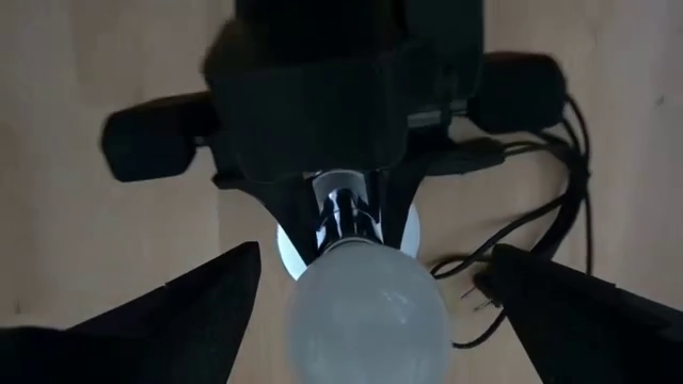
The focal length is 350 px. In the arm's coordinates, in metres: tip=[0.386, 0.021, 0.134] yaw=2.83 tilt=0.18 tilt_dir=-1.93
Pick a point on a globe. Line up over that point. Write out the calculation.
Globe: pixel (367, 309)
Where the gripper would land: (378, 253)
Offset right in the image: about -0.003 m
Offset up in the image: about -0.014 m
Image right, in the arm's axes = (cos(yaw), sin(yaw)) = (cos(2.83), sin(2.83)) = (-0.952, 0.307)
Image up, in the arm's axes = (-sin(yaw), cos(yaw)) = (-0.307, -0.952)
Move = offset right * image right + offset up * image up = -0.003 * (-0.952, 0.307) + (-0.014) * (-0.307, -0.952) = (0.007, 0.012) m
Target = tip + move = (0.386, 0.021) + (0.007, 0.012) = (0.393, 0.033) m
Distance to move = sqrt(0.007^2 + 0.012^2) = 0.014 m
Lined up before the move (within 0.02 m)? 0.014 < 0.02, so yes
